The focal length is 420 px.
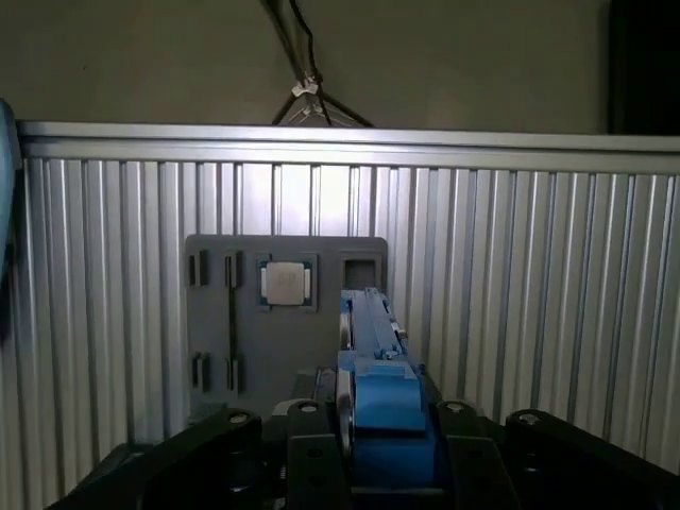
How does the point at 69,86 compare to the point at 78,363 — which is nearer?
the point at 78,363

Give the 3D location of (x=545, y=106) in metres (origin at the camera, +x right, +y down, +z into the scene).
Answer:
(0.565, -0.423, 1.149)

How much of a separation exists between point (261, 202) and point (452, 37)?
3.188 ft

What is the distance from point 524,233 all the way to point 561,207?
4.5 centimetres

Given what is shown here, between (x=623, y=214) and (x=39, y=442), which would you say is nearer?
(x=623, y=214)

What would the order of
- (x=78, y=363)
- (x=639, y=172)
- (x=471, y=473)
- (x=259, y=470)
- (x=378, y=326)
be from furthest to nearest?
(x=78, y=363), (x=639, y=172), (x=378, y=326), (x=259, y=470), (x=471, y=473)

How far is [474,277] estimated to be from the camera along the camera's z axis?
16.91 inches

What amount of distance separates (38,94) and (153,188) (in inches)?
44.50

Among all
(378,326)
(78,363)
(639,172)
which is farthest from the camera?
(78,363)

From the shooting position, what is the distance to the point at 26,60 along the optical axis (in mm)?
1210

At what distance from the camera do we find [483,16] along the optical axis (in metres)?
1.126

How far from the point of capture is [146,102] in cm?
119.6

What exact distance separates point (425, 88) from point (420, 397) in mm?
1169

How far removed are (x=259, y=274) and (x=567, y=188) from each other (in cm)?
32.1

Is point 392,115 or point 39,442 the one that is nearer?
point 39,442

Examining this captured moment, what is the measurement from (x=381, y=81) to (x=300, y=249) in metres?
0.884

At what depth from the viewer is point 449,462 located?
0.088 meters

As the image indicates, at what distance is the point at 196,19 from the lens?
1164 millimetres

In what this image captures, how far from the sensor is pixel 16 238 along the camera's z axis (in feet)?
1.430

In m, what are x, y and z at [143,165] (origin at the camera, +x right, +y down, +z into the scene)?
(-0.201, -0.097, 0.425)

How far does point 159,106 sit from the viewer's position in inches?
47.06

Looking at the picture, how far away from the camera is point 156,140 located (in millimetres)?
424

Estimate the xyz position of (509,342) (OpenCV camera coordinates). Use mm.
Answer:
(176, 86, 436)
